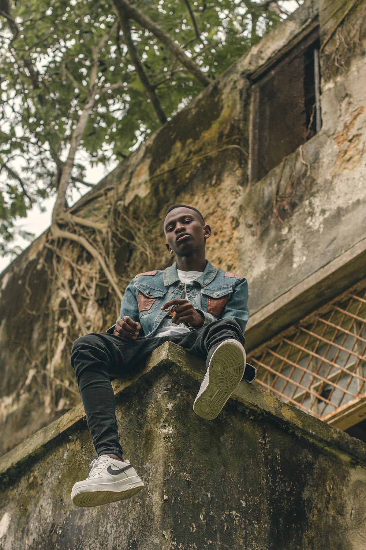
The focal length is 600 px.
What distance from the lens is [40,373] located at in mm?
6254

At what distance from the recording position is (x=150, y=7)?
7023 millimetres

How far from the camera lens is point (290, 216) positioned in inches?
183

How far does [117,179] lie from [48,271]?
1.27 m

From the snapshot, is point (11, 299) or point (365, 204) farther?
point (11, 299)

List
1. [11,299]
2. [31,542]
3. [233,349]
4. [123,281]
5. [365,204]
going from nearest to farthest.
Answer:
[233,349] → [31,542] → [365,204] → [123,281] → [11,299]

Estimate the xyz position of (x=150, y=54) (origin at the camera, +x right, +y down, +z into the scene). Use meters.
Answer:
(-0.42, -2.86, 7.83)

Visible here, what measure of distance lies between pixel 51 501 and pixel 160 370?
826 mm

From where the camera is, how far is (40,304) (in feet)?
22.3

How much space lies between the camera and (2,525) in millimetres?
2979

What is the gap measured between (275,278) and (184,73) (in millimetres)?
4266

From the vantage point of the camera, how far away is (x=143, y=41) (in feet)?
25.9

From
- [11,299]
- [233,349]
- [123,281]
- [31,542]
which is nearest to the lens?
[233,349]

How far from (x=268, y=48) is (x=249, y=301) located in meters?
2.61

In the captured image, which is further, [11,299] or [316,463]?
[11,299]

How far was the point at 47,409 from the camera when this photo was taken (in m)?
5.88

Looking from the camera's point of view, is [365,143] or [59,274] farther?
[59,274]

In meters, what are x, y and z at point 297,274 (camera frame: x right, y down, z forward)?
(0.82, 0.00, 4.33)

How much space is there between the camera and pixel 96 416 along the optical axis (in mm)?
2301

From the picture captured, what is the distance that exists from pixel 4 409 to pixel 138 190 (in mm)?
2770

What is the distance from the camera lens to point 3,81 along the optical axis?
7.59 metres

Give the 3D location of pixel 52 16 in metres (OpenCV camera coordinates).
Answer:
(-1.58, -3.13, 7.32)

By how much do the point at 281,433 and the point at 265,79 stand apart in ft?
13.0
